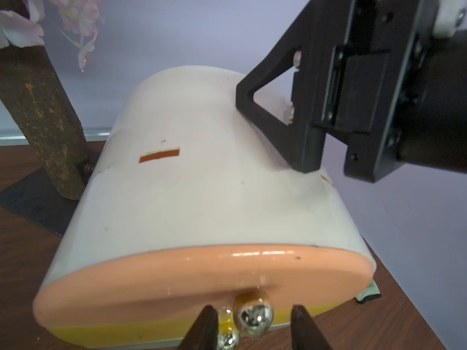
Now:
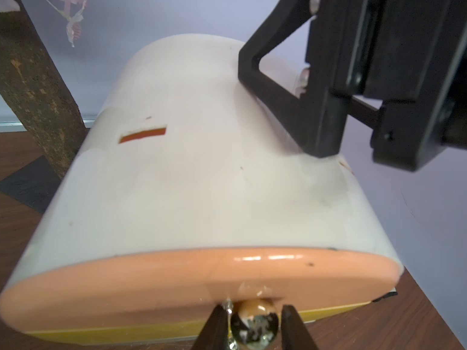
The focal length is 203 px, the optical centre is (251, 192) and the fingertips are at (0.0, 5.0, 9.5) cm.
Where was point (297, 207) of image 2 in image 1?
[286, 211]
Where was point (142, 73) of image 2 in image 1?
[153, 98]
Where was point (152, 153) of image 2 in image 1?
[166, 169]
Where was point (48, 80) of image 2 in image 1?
[56, 101]
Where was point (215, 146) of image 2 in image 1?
[218, 160]
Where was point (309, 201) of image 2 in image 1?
[296, 207]
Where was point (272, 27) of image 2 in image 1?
[264, 70]
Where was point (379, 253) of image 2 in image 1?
[353, 249]
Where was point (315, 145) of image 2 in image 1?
[300, 164]
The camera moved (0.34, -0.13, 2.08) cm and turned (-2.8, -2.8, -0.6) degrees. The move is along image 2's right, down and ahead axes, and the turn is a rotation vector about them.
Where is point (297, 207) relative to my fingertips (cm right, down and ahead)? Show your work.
In image 1: (286, 211)
Lens distortion: small
Without the rotation = (286, 211) rotated by (2.8, 2.8, 0.6) degrees = (296, 202)
Shift in y = 202 - 207 = -5 px, too small to triangulate
Estimated depth ≈ 8.4 cm
Right of the camera = (x - centre x) * depth / focal length = (297 - 251) * 8.4 / 203 = 1.9 cm
Down from the camera = (y - centre y) * depth / focal length = (207 - 192) * 8.4 / 203 = 0.6 cm
From the fingertips = (right, down, depth) - fingertips = (1.9, 0.6, 8.4) - (0.0, 5.0, 9.5) = (1.9, -4.4, -1.1) cm
Is that point where the fingertips would close? no
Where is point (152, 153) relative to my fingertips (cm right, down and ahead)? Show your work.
In image 1: (166, 169)
Lens distortion: small
Without the rotation = (166, 169) rotated by (2.8, 2.8, 0.6) degrees = (177, 159)
Shift in x = 177 - 152 = 25 px
Pixels from centre = 177 - 251 = -74 px
Depth = (focal length * move right - pixels from centre * move ahead) / shift = (203 * 0.34 - (-74) * 2.08) / 25 = (69.02 - (-153.92)) / 25 = 222.94 / 25 = 8.9 cm
Right of the camera = (x - centre x) * depth / focal length = (152 - 251) * 8.9 / 203 = -4.3 cm
Down from the camera = (y - centre y) * depth / focal length = (153 - 192) * 8.9 / 203 = -1.7 cm
From the fingertips = (right, down, depth) - fingertips = (-4.3, -1.7, 8.9) - (0.0, 5.0, 9.5) = (-4.3, -6.7, -0.6) cm
Is that point where the fingertips would close? no
